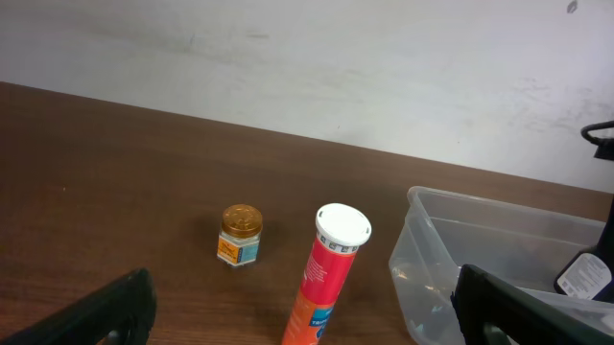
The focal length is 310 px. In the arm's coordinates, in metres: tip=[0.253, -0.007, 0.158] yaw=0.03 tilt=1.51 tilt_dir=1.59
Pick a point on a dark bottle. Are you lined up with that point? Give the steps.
Dark bottle: pixel (582, 282)
Spot straight below the gripper: below the picture
Error right in the picture ≈ 0.342 m
Error up in the picture ≈ 0.172 m
Picture right, in the arm's axes = (cos(yaw), sin(yaw)) = (cos(0.03), sin(0.03)) = (1.000, 0.030)
Picture up, in the arm's axes = (-sin(yaw), cos(yaw)) = (-0.030, 1.000)
Move = error right * picture right + error up * picture up = 0.342 * (1.000, 0.030) + 0.172 * (-0.030, 1.000) = (0.337, 0.182) m
Target = tip + move = (0.253, -0.007) + (0.337, 0.182) = (0.590, 0.175) m
Distance to move = sqrt(0.337^2 + 0.182^2) = 0.383 m
Lined up (within 0.02 m)? 0.383 >= 0.02, so no
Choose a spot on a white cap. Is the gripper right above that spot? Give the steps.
White cap: pixel (342, 223)
Spot straight below the gripper: below the picture
Error right in the picture ≈ 0.029 m
Error up in the picture ≈ 0.077 m
Picture right, in the arm's axes = (cos(yaw), sin(yaw)) = (cos(0.03), sin(0.03)) = (1.000, 0.030)
Picture up, in the arm's axes = (-sin(yaw), cos(yaw)) = (-0.030, 1.000)
Move = error right * picture right + error up * picture up = 0.029 * (1.000, 0.030) + 0.077 * (-0.030, 1.000) = (0.027, 0.078) m
Target = tip + move = (0.253, -0.007) + (0.027, 0.078) = (0.280, 0.071) m
Distance to move = sqrt(0.027^2 + 0.078^2) = 0.083 m
Lined up (within 0.02 m)? 0.083 >= 0.02, so no
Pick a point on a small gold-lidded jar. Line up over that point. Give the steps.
Small gold-lidded jar: pixel (242, 217)
Spot straight below the gripper: below the picture
Error right in the picture ≈ -0.036 m
Error up in the picture ≈ 0.173 m
Picture right, in the arm's axes = (cos(yaw), sin(yaw)) = (cos(0.03), sin(0.03)) = (1.000, 0.030)
Picture up, in the arm's axes = (-sin(yaw), cos(yaw)) = (-0.030, 1.000)
Move = error right * picture right + error up * picture up = -0.036 * (1.000, 0.030) + 0.173 * (-0.030, 1.000) = (-0.041, 0.172) m
Target = tip + move = (0.253, -0.007) + (-0.041, 0.172) = (0.212, 0.165) m
Distance to move = sqrt((-0.041)^2 + 0.172^2) = 0.177 m
Already lined up (within 0.02 m)? 0.177 >= 0.02, so no
